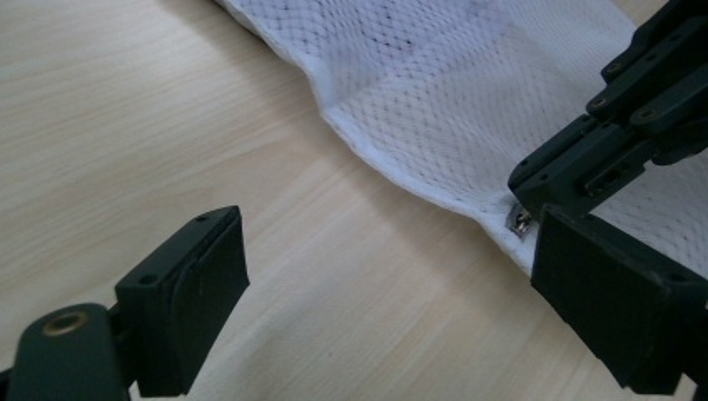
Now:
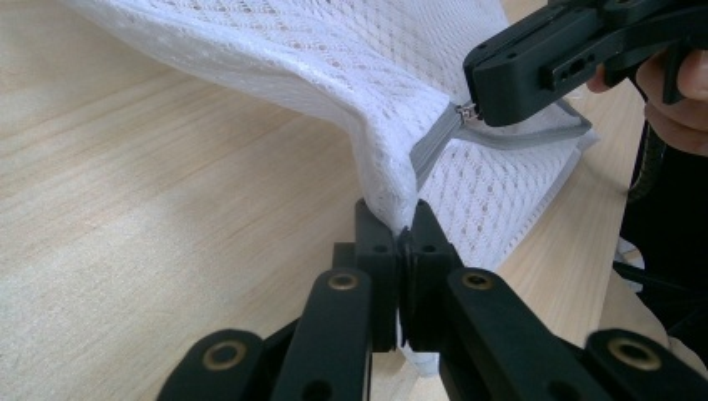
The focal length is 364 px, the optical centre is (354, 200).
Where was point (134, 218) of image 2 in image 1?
[381, 230]
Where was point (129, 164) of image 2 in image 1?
[373, 198]
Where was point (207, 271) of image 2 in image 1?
[429, 264]
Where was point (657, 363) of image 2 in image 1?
on the gripper
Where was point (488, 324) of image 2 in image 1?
on the gripper
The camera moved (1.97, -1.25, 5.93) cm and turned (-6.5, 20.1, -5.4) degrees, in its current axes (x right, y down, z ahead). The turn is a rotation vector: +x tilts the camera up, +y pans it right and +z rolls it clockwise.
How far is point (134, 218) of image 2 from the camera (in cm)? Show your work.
Match in image 1: (381, 230)
Lens distortion: small
Without the rotation = (381, 230) rotated by (6.5, -20.1, 5.4) degrees = (250, 185)
Parallax in x = 250 - 134 = 116 px
Pixels from centre = 250 - 354 = -104 px
Depth = (focal length * move right - pixels from centre * move ahead) / parallax = (364 * 1.97 - (-104) * 5.93) / 116 = (717.08 - (-616.72)) / 116 = 1333.8 / 116 = 11.5 cm
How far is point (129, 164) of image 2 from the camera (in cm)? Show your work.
Match in image 1: (373, 198)
Lens distortion: small
Without the rotation = (373, 198) rotated by (6.5, -20.1, 5.4) degrees = (244, 151)
Parallax in x = 244 - 129 = 115 px
Pixels from centre = 244 - 354 = -110 px
Depth = (focal length * move right - pixels from centre * move ahead) / parallax = (364 * 1.97 - (-110) * 5.93) / 115 = (717.08 - (-652.3)) / 115 = 1369.38 / 115 = 11.9 cm
